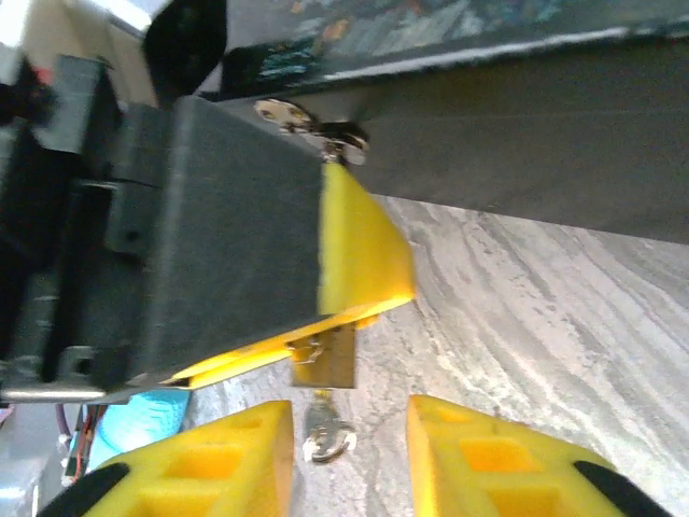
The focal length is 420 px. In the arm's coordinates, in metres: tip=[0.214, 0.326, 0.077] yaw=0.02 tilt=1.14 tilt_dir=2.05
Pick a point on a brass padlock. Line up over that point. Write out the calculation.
Brass padlock: pixel (323, 361)
Spot straight below the gripper: (350, 418)
Error right in the image ≈ -0.008 m
Error up in the image ≈ 0.014 m
Image right, in the arm's axes = (cos(yaw), sin(yaw)) = (cos(0.02), sin(0.02)) = (1.000, 0.020)
Image up, in the arm's axes = (-sin(yaw), cos(yaw)) = (-0.020, 1.000)
Move = error right · image right + error up · image up = -0.008 · (1.000, 0.020) + 0.014 · (-0.020, 1.000) = (-0.008, 0.014) m
Goal = tip + move = (0.214, 0.326) + (-0.008, 0.014) = (0.206, 0.340) m
Length of the move = √((-0.008)² + 0.014²) = 0.016 m
Lined up before the move (within 0.02 m)? 0.016 < 0.02, so yes
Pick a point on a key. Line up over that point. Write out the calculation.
Key: pixel (326, 436)
Spot straight below the gripper: (350, 418)
Error right in the image ≈ -0.015 m
Error up in the image ≈ -0.003 m
Image right, in the arm's axes = (cos(yaw), sin(yaw)) = (cos(0.02), sin(0.02)) = (1.000, 0.020)
Image up, in the arm's axes = (-sin(yaw), cos(yaw)) = (-0.020, 1.000)
Move = error right · image right + error up · image up = -0.015 · (1.000, 0.020) + (-0.003) · (-0.020, 1.000) = (-0.015, -0.003) m
Goal = tip + move = (0.214, 0.326) + (-0.015, -0.003) = (0.199, 0.323) m
Length of the move = √((-0.015)² + (-0.003)²) = 0.015 m
Lined up before the move (within 0.02 m)? 0.015 < 0.02, so yes
